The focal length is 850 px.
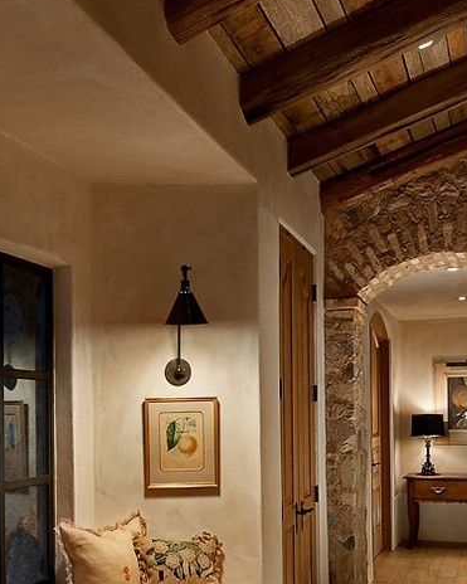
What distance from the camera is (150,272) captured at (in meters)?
3.72

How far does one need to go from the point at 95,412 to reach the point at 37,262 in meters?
0.70

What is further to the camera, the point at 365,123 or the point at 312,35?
the point at 365,123

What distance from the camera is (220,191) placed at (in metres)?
3.76

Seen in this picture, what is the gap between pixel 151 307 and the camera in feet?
12.1

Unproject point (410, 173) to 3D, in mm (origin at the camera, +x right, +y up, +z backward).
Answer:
(986, 650, -5050)

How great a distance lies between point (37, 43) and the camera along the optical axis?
2355 mm

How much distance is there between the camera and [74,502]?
3414mm

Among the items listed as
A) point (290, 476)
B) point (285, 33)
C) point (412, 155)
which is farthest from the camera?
point (412, 155)

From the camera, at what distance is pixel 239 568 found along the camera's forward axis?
3551mm

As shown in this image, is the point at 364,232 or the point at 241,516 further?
the point at 364,232

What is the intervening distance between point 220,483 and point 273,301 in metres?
0.90

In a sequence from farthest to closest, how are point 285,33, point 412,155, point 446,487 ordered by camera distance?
point 446,487, point 412,155, point 285,33

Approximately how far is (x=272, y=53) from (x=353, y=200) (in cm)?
186

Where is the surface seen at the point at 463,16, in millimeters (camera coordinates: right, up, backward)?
(832, 991, -3386)

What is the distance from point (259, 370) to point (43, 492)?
3.44 ft

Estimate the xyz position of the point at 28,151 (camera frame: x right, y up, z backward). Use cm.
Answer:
(-77, 52, -323)

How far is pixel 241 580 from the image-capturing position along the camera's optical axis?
354 cm

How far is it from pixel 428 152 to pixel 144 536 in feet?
9.05

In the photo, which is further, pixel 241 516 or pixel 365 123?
pixel 365 123

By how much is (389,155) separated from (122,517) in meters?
2.65

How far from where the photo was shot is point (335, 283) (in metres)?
5.31

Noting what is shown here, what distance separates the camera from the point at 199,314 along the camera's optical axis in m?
3.51
